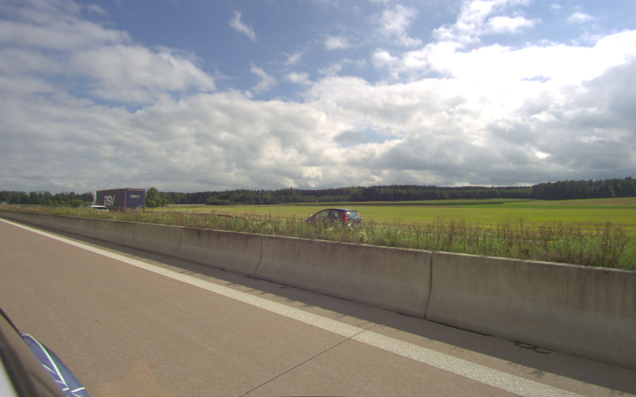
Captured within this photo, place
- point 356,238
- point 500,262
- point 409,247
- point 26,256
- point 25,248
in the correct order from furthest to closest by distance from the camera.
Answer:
point 25,248 → point 26,256 → point 356,238 → point 409,247 → point 500,262

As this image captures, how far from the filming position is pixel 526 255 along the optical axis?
383 centimetres

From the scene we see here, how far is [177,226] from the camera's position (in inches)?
377

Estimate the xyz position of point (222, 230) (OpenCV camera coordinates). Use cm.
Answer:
(-229, 80, 837)

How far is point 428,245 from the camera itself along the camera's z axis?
455cm

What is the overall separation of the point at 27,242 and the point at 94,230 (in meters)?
2.39

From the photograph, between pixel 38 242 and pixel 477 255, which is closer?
pixel 477 255

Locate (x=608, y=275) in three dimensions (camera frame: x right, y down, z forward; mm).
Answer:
(2773, 711, 3103)

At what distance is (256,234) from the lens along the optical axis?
7.05 m

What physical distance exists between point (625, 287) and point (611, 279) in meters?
0.11

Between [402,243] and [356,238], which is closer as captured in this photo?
[402,243]

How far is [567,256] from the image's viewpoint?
3586mm

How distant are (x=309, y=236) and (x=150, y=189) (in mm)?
45426

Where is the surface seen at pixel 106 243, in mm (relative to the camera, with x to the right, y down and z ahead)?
(-7800, 1712, 12456)

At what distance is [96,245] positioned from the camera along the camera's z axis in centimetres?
1204

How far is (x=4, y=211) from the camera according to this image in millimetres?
43080

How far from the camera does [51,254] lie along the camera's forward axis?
33.3 feet

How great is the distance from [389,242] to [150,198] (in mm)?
46205

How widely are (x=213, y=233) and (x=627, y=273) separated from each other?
279 inches

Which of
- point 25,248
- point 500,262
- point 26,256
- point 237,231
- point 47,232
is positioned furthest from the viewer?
point 47,232

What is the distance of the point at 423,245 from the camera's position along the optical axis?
4595 mm

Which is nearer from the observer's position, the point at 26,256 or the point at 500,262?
the point at 500,262

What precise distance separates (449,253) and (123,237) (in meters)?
11.5
